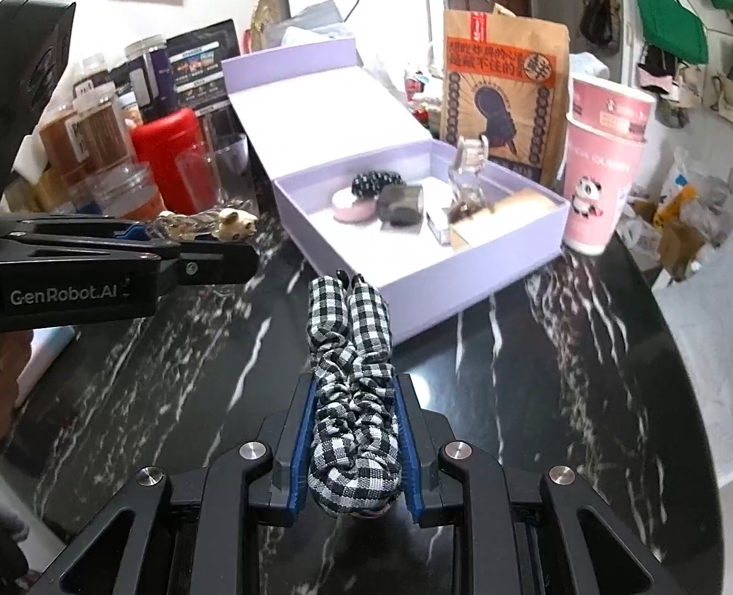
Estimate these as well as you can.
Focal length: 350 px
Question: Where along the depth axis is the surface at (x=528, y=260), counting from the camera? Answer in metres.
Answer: 0.290 metres

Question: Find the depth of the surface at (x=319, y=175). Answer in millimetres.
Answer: 382 millimetres

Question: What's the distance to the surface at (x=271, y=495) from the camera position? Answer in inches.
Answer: 2.6 inches

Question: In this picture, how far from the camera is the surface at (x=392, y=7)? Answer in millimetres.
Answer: 813 millimetres

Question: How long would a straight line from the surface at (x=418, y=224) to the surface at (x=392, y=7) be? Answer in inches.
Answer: 37.5 inches

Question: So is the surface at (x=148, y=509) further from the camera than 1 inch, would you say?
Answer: yes

